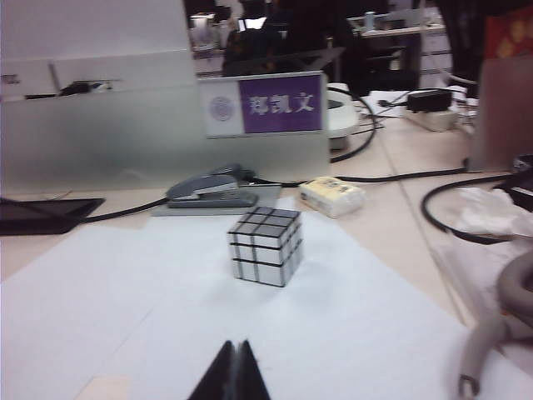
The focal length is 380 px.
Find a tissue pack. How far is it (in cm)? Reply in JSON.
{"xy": [332, 195], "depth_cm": 49.6}
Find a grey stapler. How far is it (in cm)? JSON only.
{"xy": [212, 190], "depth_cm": 55.0}
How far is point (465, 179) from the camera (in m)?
0.564
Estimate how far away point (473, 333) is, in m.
0.278
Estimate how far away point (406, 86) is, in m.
3.298
